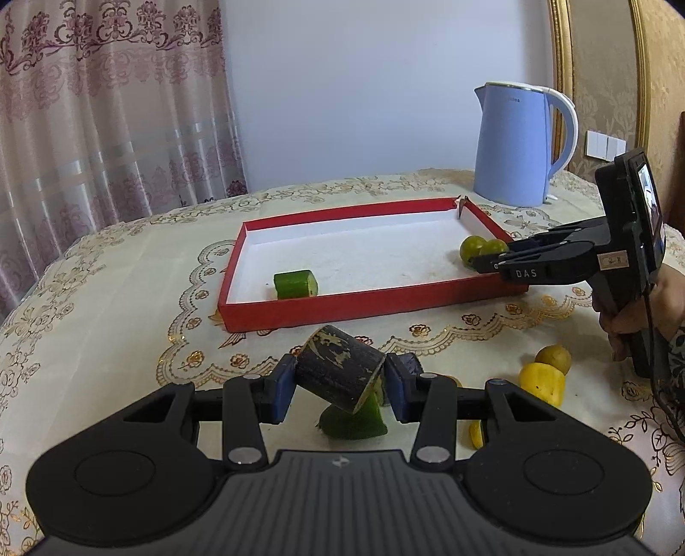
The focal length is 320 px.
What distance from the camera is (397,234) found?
0.43 meters

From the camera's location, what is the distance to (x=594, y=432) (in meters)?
0.06

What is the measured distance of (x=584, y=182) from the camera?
26.38 inches

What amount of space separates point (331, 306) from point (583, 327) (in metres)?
0.25

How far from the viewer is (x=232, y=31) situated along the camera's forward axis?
3.125ft

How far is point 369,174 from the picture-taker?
4.017 ft

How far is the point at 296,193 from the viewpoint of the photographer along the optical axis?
0.61 metres

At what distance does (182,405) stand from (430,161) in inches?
48.66

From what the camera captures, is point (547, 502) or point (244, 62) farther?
point (244, 62)

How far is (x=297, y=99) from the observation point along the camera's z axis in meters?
1.10

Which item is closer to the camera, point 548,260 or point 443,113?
point 548,260

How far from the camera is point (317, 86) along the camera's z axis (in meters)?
1.06

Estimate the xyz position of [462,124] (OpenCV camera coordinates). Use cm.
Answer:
(45.0, -59.1, 101.6)

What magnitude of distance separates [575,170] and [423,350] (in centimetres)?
101.4

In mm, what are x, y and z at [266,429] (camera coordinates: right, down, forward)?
(-51, 100, 202)

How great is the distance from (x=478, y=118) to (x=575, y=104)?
0.38m

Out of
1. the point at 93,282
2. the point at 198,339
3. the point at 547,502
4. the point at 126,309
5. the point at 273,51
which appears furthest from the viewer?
the point at 273,51

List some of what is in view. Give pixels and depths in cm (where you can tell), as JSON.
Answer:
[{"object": "green wedge", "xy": [353, 421]}, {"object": "red tray", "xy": [368, 302], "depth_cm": 28.0}, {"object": "blue kettle", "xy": [520, 143], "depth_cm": 46.3}, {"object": "brownish fruit", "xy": [552, 357], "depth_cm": 20.1}]
